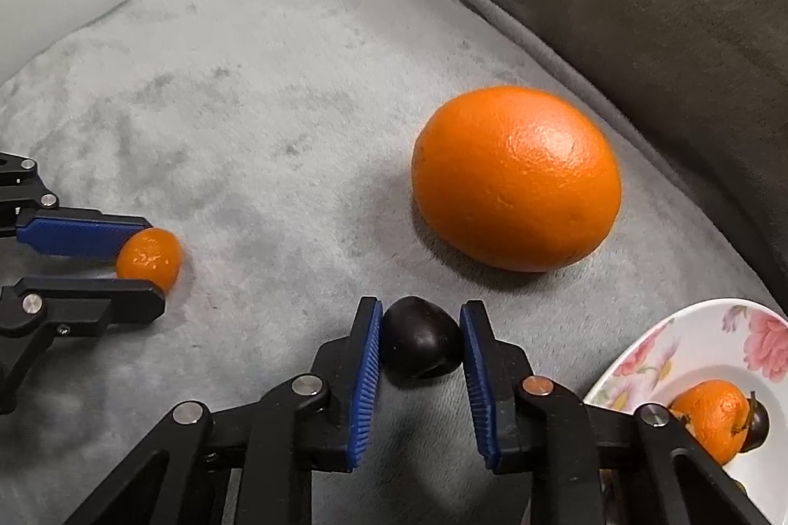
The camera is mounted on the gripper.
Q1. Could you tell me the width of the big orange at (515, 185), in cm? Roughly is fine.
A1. 7

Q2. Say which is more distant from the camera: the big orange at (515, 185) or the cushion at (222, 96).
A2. cushion

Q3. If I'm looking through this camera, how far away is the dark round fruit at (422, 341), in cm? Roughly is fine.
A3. 11

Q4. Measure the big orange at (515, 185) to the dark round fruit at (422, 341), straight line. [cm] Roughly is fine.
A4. 5

